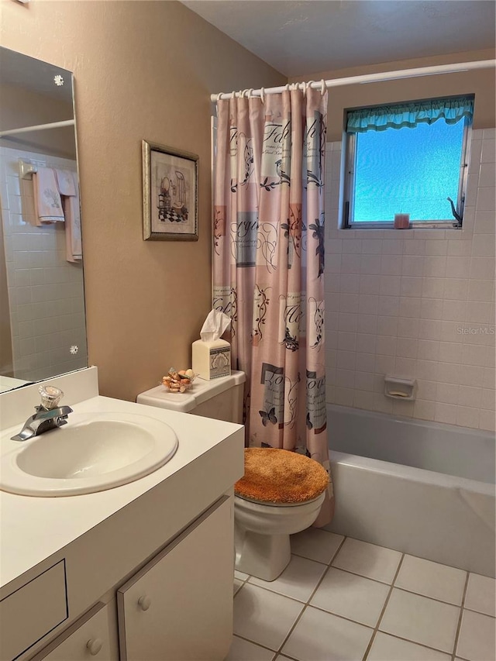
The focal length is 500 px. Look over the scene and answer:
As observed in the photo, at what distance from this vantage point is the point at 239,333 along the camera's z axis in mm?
2291

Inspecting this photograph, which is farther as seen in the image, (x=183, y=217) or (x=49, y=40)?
(x=183, y=217)

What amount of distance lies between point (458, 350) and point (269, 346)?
3.80 feet

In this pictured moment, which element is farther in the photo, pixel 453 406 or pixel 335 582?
pixel 453 406

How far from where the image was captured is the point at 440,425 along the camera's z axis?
277 centimetres

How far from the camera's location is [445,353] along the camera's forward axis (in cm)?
273

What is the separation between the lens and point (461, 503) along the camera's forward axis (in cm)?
204

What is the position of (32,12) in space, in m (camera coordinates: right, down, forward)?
(-0.61, -0.90, 1.41)

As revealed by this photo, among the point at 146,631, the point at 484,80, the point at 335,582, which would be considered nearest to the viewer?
the point at 146,631

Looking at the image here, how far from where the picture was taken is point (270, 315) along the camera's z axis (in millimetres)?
2166

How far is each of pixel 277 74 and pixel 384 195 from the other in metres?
0.90

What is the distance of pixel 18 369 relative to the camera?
1.48 metres

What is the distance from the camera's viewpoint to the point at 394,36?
230cm

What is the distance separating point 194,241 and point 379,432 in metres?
1.55

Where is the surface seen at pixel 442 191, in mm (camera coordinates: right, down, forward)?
(1056, -759, 2729)

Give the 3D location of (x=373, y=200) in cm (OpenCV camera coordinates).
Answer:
(73, -76, 291)

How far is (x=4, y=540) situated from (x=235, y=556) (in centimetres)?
138

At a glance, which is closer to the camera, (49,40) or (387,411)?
(49,40)

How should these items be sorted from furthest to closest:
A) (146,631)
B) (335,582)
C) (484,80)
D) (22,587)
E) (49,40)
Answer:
(484,80) > (335,582) > (49,40) > (146,631) > (22,587)

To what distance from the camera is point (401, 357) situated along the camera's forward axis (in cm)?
284

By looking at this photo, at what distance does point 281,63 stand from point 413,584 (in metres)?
2.57

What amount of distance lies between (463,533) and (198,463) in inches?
54.1

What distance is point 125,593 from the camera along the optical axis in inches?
43.0
